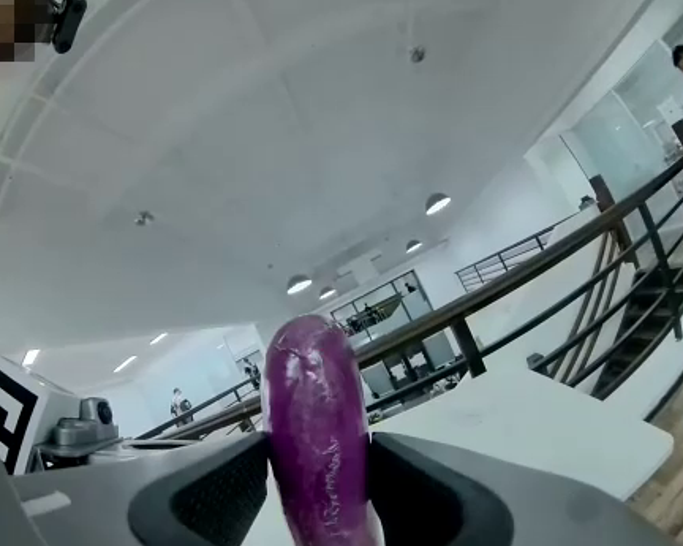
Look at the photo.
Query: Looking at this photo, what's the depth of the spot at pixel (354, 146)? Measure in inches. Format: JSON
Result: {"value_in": 145.2}
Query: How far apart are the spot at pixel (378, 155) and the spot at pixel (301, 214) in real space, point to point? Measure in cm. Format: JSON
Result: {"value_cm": 171.4}
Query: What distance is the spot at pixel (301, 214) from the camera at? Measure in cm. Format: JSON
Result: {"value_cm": 436.7}
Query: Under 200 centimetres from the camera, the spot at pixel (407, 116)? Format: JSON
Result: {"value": false}
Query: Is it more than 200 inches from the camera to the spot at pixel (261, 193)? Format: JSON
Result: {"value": false}
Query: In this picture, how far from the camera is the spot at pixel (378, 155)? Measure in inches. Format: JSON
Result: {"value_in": 161.8}
